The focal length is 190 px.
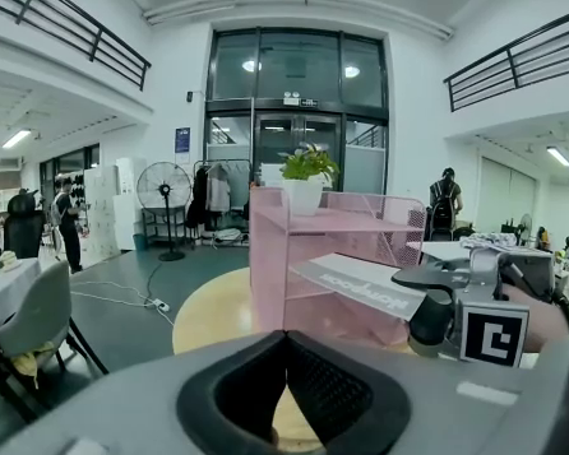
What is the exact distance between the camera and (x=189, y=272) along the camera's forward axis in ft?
7.537

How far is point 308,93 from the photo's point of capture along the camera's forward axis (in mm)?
3266

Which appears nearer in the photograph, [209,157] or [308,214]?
[308,214]

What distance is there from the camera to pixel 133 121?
2749 mm

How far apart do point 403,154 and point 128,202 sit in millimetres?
5007

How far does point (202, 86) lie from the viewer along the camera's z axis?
114.56 inches

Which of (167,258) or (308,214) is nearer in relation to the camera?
(308,214)

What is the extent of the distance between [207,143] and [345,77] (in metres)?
2.990

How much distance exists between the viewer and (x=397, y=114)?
3.007 metres

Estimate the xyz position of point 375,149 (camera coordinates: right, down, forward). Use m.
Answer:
(1.762, -1.526, 3.417)

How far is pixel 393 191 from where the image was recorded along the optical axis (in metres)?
3.282

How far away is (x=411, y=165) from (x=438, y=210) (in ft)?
4.455

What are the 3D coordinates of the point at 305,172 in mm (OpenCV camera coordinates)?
(40, -106, 363)

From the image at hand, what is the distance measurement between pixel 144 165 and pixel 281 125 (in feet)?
8.752

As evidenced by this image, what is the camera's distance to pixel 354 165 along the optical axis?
3.471 meters

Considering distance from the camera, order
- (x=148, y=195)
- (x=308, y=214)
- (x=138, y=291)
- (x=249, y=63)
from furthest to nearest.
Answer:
(x=249, y=63), (x=148, y=195), (x=138, y=291), (x=308, y=214)

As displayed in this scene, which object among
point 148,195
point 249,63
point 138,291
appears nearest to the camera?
point 138,291

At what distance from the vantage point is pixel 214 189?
3003 millimetres

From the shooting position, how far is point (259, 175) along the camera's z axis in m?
3.473

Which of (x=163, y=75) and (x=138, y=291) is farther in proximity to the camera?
(x=163, y=75)

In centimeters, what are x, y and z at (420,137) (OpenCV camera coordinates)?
(258.5, -176.3, 307.3)

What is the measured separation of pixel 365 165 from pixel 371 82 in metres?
1.785

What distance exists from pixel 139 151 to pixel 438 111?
589.9 centimetres
